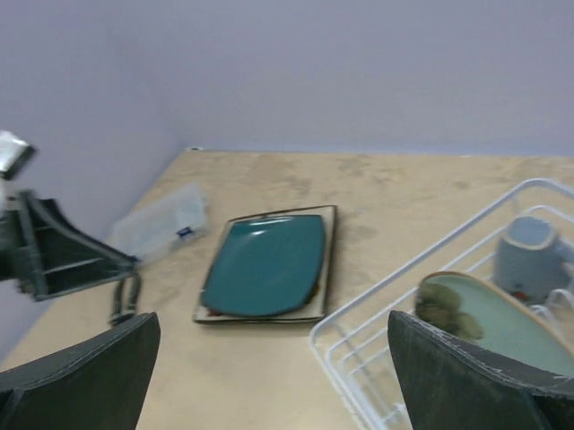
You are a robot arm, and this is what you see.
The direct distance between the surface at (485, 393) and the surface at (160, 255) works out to 724 millimetres.
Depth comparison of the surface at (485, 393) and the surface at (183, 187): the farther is the surface at (183, 187).
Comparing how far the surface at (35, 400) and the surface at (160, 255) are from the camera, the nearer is the surface at (35, 400).
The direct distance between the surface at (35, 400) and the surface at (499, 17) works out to 586 millimetres.
